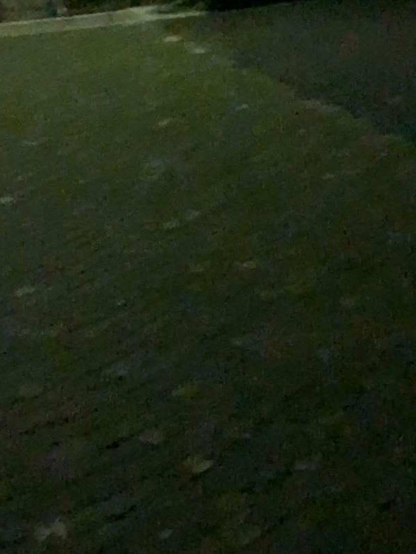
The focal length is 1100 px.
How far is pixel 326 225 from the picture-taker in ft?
16.3

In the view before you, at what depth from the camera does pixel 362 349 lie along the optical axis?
12.6ft

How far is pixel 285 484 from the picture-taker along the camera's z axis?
3117mm

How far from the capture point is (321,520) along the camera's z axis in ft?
9.65

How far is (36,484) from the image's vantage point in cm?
315

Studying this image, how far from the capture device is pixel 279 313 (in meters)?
4.15

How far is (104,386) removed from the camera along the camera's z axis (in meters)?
3.68

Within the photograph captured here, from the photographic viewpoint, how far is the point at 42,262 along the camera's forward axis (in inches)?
186
